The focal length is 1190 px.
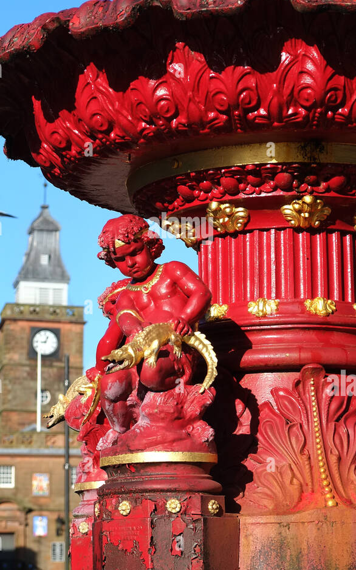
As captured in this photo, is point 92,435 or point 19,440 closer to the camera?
point 92,435

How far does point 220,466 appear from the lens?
685cm

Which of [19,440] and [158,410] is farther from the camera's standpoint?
[19,440]

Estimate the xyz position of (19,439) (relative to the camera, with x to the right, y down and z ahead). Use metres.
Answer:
(-10.44, 10.20, 79.03)

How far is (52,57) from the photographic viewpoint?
6859mm

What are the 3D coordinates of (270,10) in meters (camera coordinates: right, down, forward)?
(0.49, -1.46, 6.31)

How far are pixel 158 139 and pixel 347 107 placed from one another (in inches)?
44.7

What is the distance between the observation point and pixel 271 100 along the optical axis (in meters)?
6.61

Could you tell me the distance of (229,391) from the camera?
6.98 metres

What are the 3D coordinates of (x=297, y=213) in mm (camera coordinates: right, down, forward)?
(713, -426, 7123)

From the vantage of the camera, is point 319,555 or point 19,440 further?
point 19,440

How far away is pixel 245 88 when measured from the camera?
21.6 feet

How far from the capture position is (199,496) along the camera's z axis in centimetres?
609

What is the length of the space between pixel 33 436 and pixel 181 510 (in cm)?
7389

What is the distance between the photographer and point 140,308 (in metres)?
6.70

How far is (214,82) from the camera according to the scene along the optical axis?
6.61 m

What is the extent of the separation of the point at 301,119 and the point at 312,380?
1.50m

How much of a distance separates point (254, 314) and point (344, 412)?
78 centimetres

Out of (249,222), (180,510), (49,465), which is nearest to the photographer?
(180,510)

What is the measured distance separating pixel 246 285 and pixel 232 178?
0.66 m

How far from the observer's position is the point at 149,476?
20.3 ft

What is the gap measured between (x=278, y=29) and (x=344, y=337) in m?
1.87

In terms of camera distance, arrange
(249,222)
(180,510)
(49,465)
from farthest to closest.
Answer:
(49,465), (249,222), (180,510)
